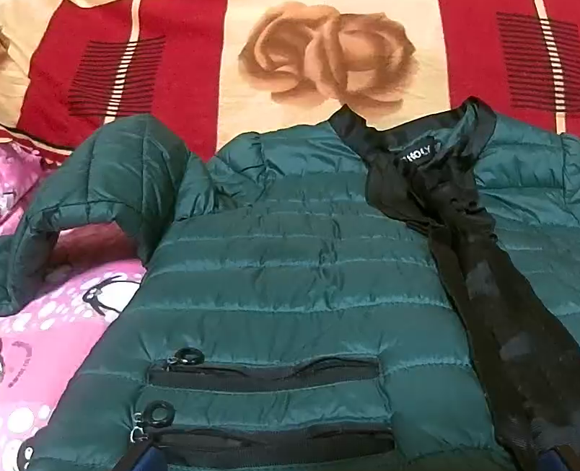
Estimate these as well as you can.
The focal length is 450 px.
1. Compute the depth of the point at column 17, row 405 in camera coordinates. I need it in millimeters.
~212 millimeters
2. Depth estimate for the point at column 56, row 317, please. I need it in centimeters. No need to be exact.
~29 centimeters
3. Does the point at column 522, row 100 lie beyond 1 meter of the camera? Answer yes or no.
no
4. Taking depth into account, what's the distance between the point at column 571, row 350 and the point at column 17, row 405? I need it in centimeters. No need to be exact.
~31 centimeters
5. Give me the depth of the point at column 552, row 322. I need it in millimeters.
~208 millimeters
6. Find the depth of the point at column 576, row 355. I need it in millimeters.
~182 millimeters
